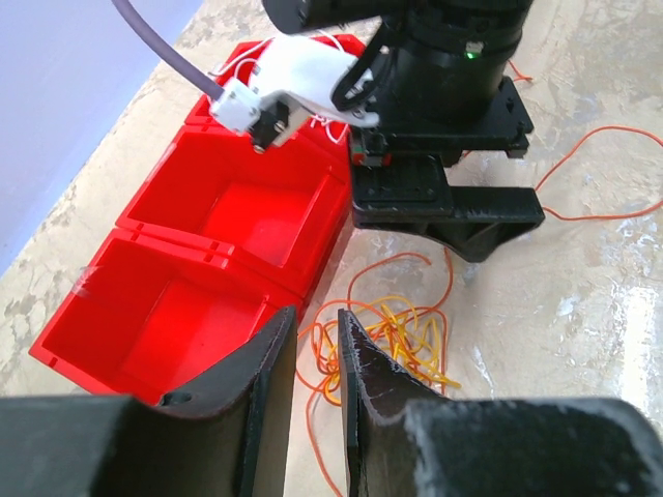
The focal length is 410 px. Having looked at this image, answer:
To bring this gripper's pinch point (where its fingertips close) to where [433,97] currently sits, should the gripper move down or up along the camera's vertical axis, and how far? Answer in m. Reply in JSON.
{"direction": "up", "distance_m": 0.098}

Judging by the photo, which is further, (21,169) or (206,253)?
(21,169)

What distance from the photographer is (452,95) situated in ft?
0.62

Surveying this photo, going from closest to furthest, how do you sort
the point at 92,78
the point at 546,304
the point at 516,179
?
the point at 546,304 < the point at 516,179 < the point at 92,78

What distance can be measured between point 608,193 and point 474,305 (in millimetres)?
133

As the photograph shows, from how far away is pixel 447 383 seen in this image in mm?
273

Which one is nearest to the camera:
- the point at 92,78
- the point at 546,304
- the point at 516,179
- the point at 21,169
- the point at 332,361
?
the point at 546,304

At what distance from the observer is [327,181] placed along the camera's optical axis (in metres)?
0.34

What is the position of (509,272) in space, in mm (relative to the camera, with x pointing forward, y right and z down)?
(296, 126, 16)

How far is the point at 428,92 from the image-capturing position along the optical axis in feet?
0.63

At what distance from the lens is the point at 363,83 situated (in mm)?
202

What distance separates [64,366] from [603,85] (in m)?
0.49

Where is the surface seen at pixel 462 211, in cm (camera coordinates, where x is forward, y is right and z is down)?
(20.6, 6.3, -2.0)

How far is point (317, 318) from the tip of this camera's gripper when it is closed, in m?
0.19

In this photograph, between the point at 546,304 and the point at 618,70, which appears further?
the point at 618,70

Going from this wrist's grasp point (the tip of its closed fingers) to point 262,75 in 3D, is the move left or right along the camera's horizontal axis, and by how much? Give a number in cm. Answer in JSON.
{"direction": "left", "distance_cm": 3.1}

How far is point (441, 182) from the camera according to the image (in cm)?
20.6

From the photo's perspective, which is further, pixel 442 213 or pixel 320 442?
pixel 320 442

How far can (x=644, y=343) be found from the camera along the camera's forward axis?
0.809 feet

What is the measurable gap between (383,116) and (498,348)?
0.17 metres

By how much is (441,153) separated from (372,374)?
15.9 centimetres

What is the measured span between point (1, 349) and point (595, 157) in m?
0.62

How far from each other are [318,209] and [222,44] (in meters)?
0.43

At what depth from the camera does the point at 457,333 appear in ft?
0.94

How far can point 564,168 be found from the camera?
1.058 feet

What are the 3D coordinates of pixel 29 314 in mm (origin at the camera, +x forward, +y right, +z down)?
(461, -356, 72)

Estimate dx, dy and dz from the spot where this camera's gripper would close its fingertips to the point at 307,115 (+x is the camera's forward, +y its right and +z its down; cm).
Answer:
(6.4, -0.8, -9.6)
